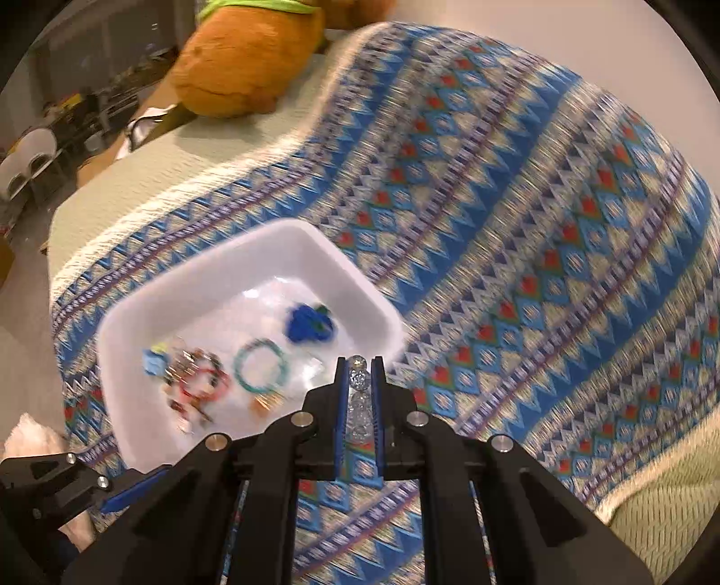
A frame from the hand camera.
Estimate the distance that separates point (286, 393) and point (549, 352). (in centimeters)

29.1 centimeters

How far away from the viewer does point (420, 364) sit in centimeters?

29.6 centimeters

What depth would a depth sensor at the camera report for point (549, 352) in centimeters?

25.2 centimeters

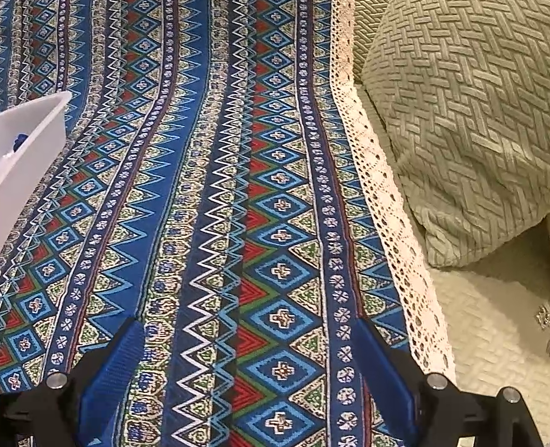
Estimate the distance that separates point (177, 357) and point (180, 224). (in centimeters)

11.8 centimeters

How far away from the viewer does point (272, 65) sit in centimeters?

41.5 centimeters

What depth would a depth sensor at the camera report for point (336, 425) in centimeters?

14.6 centimeters

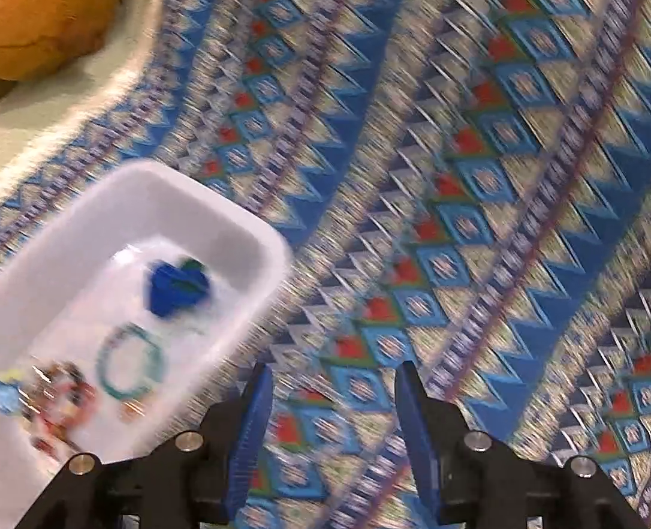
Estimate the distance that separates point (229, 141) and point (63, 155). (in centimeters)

21.1 centimeters

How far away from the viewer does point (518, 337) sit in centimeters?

24.1 centimeters

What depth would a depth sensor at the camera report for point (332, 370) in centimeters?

24.2 centimeters

